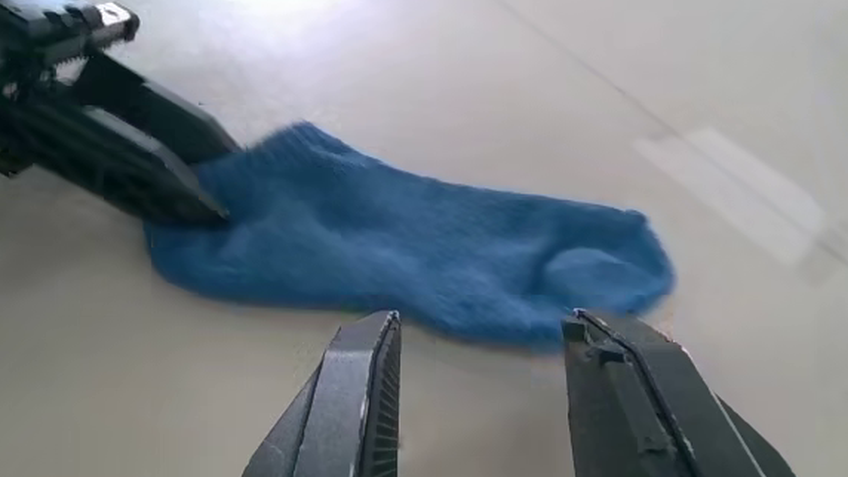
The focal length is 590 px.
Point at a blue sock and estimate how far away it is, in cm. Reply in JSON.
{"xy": [332, 230], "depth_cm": 20.3}
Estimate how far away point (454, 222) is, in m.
0.215
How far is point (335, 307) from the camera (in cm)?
18.5
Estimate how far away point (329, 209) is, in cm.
20.8
